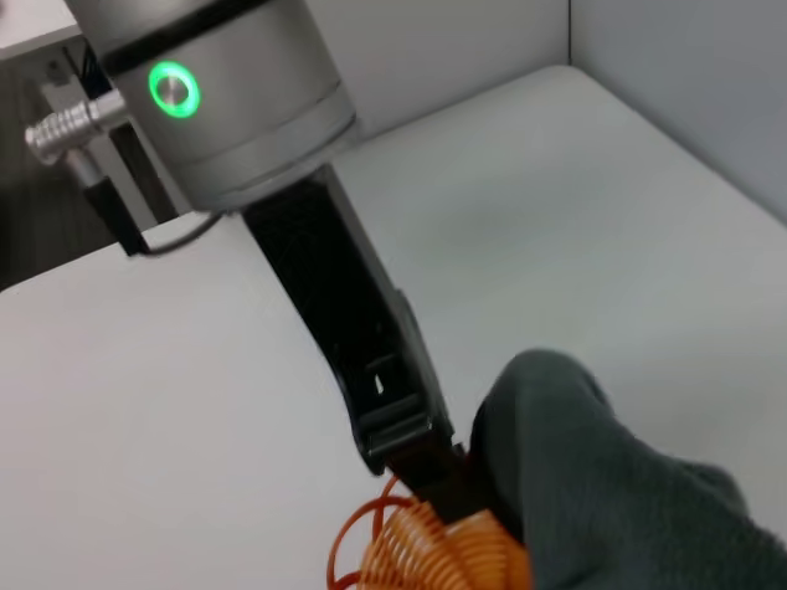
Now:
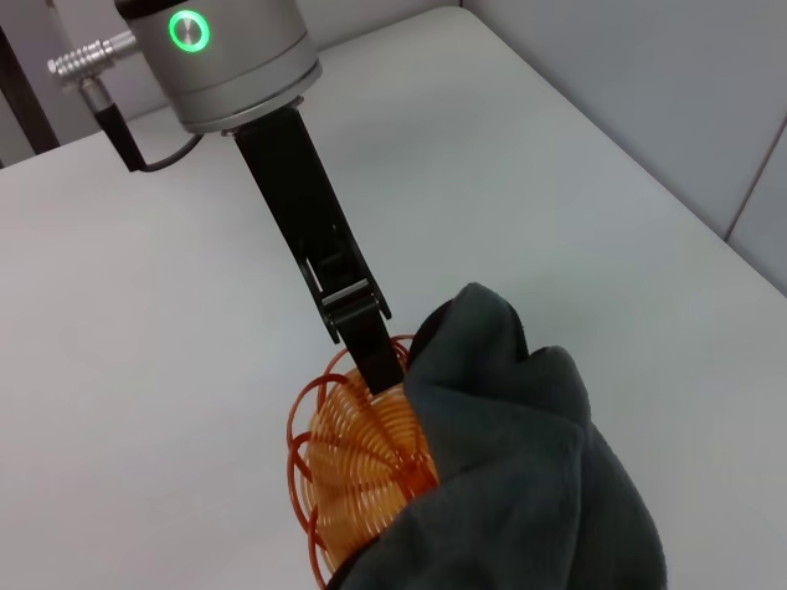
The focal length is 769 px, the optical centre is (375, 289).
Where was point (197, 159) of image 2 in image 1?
hidden
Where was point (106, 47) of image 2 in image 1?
[92, 112]
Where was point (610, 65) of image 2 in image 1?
[750, 121]
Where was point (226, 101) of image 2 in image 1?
[227, 175]
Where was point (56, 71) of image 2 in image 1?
[34, 142]
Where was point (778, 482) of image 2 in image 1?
out of view
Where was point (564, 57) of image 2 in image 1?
[694, 115]
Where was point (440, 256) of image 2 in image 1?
[547, 345]
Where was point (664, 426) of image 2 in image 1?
out of view
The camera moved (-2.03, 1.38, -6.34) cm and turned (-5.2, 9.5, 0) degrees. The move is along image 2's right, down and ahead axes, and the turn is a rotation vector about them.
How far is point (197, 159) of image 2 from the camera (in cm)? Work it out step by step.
Match in image 1: hidden, so can't triangulate
Depth ≈ 61.5 cm
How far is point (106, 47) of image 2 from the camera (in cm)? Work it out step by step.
Match in image 1: (92, 112)
Lens distortion: small
With the camera's turn undone = (92, 112) rotated by (5.2, -9.5, 0) degrees = (-74, 19)
Parallax in x = -74 - 106 = -180 px
Pixels from centre = -74 - 375 = -449 px
Depth = (focal length · move right - pixels from centre · move ahead) / parallax = (769 · (-2.03) - (-449) · (-6.34)) / (-180) = (-1561.07 - 2846.66) / (-180) = -4407.73 / (-180) = 24.5 cm
